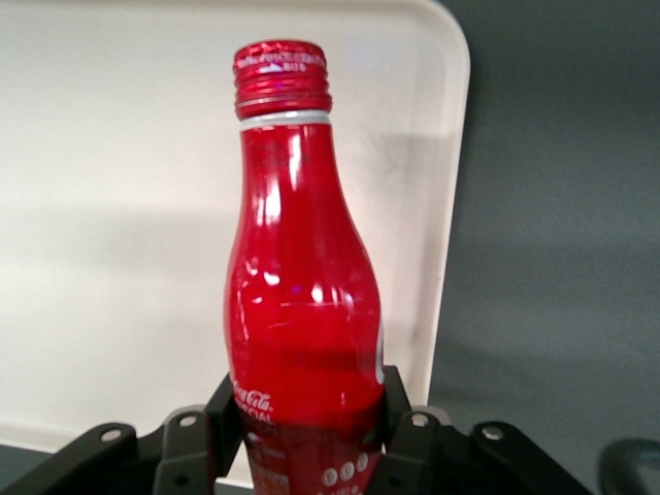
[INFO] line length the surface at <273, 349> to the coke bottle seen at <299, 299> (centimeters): 1.4
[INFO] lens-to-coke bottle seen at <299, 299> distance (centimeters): 9.6
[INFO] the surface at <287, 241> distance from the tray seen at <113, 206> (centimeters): 18.1
